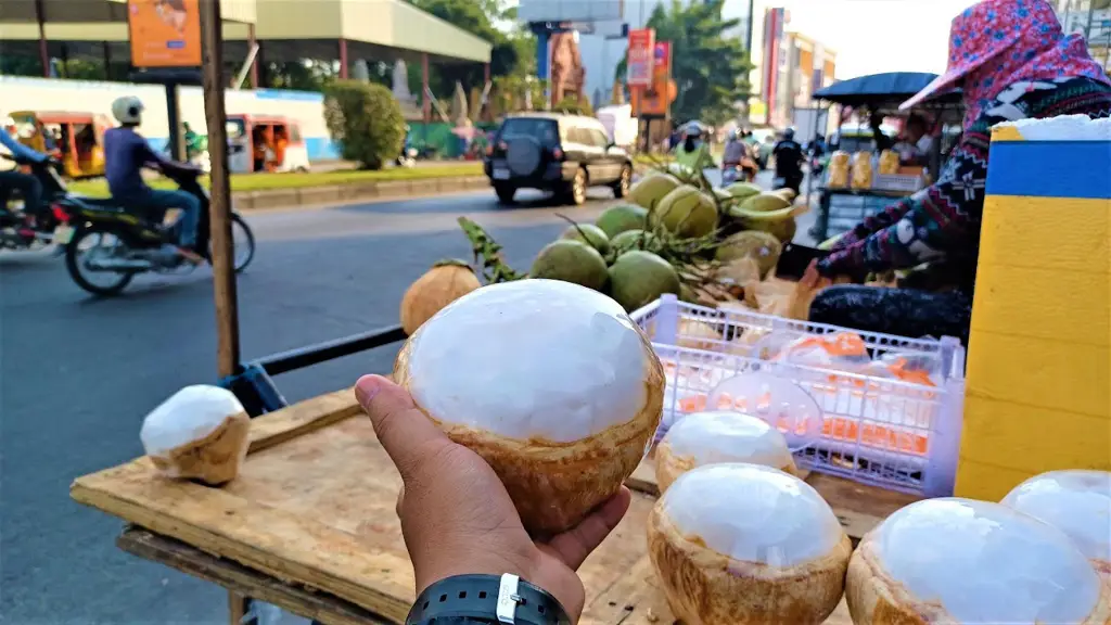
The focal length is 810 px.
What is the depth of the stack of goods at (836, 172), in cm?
771.5
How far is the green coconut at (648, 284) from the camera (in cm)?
254.7
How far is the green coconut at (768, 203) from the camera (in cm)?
393.0
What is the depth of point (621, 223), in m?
3.477
